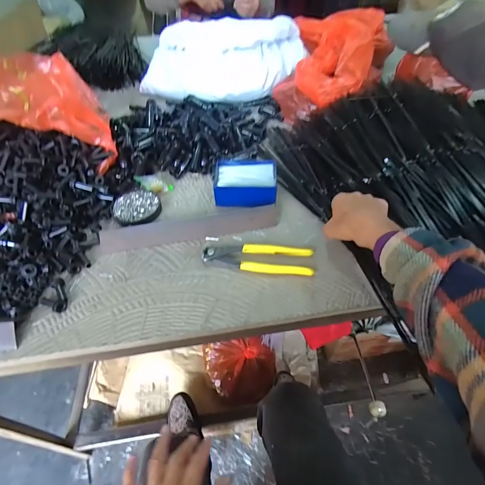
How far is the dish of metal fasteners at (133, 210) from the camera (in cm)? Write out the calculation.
Opposite edges: (112, 208), (161, 208)
Physical size across the view: about 8.8 cm
Apparent size = 161 - 112 = 49 px
Focal length: about 310 px
Distance from the camera = focal length * physical size / apparent size = 310 * 8.8 / 49 = 55.7 cm
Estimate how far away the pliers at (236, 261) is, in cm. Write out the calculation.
Opposite edges: (203, 260), (314, 269)
Physical size across the view: about 16.6 cm
Apparent size = sqrt((314 - 203)^2 + (269 - 260)^2) = 111 px
Distance from the camera = focal length * physical size / apparent size = 310 * 16.6 / 111 = 46.4 cm
